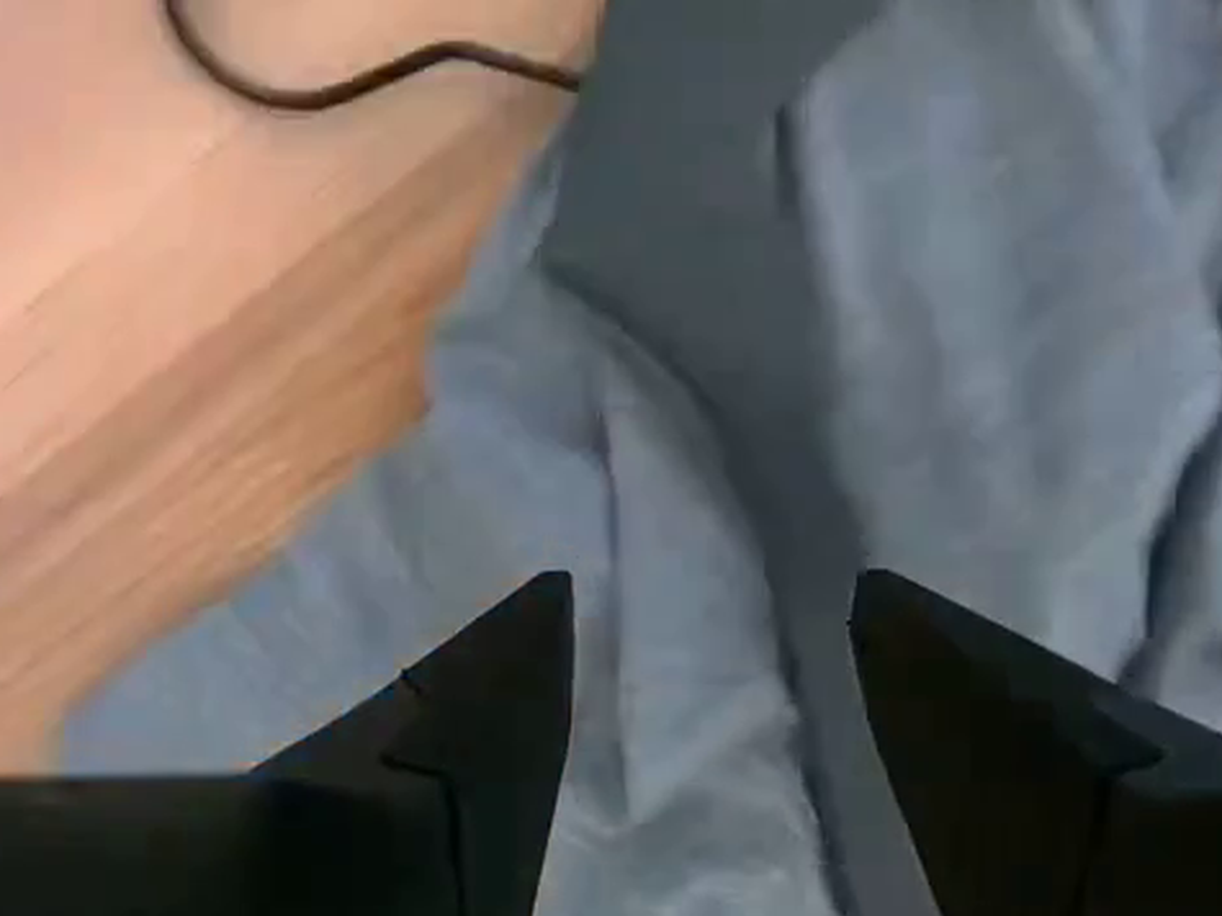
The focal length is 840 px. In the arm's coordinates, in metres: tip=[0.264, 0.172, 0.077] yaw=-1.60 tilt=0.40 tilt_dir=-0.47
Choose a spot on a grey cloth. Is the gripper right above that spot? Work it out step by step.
Grey cloth: at (1020, 145)
Spot straight below the gripper: (643, 565)
Offset right in the image ≈ 0.076 m
Offset up in the image ≈ 0.086 m
Image right, in the arm's axes = (cos(yaw), sin(yaw)) = (cos(-1.60), sin(-1.60)) = (-0.029, -1.000)
Image up, in the arm's axes = (-sin(yaw), cos(yaw)) = (1.000, -0.029)
Move = offset right × image right + offset up × image up = 0.076 × (-0.029, -1.000) + 0.086 × (1.000, -0.029) = (0.084, -0.078) m
Goal = tip + move = (0.264, 0.172) + (0.084, -0.078) = (0.348, 0.094) m
Length of the move = √(0.084² + (-0.078)²) = 0.115 m
Lined up (within 0.02 m)? 0.115 ≥ 0.02, so no
